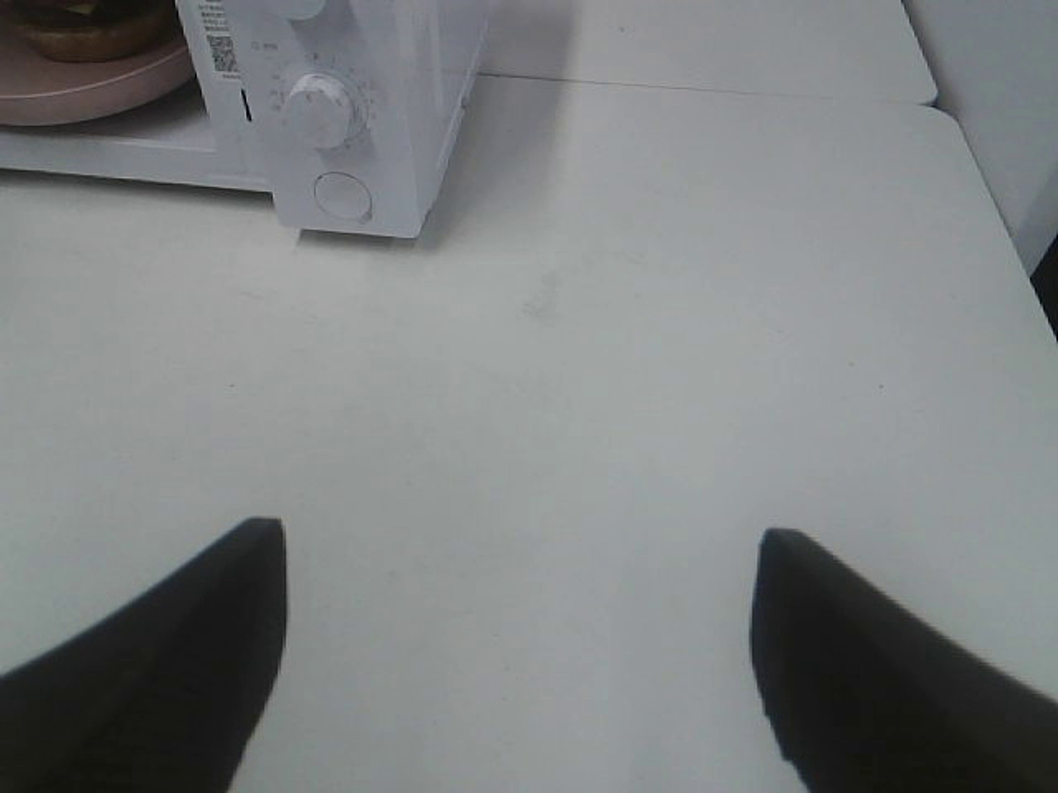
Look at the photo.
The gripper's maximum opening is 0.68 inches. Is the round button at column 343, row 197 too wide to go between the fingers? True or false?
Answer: true
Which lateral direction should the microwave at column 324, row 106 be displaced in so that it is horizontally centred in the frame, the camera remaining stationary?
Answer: right
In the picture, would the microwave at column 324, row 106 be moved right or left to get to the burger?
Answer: left
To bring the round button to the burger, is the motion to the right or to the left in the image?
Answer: left
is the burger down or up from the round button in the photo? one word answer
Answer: up
